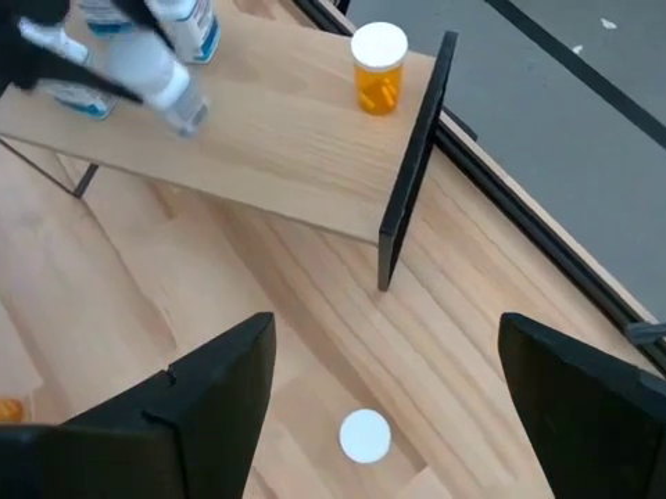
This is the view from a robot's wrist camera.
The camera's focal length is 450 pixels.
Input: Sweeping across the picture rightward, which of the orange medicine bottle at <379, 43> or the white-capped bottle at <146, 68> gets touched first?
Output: the white-capped bottle
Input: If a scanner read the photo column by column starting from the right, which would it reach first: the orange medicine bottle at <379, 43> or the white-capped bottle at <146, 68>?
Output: the orange medicine bottle
